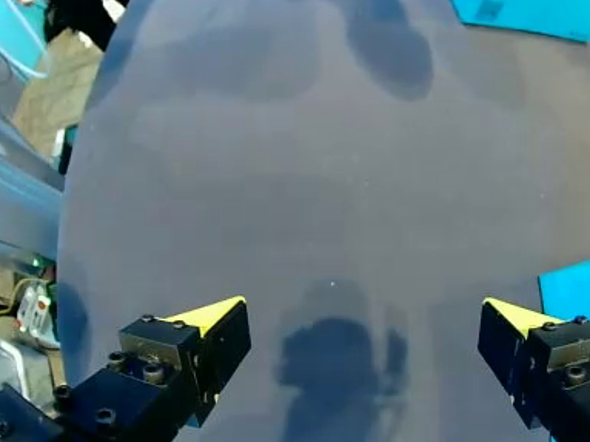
I need the actual distance from pixel 506,435 to pixel 268,330, not the on-screen one.
=> 30.8 centimetres
Of pixel 433,282 and pixel 583,291, which has the smaller depth?
=> pixel 583,291
What depth would a depth sensor at the camera report for pixel 251,128?
=> 39.4 centimetres
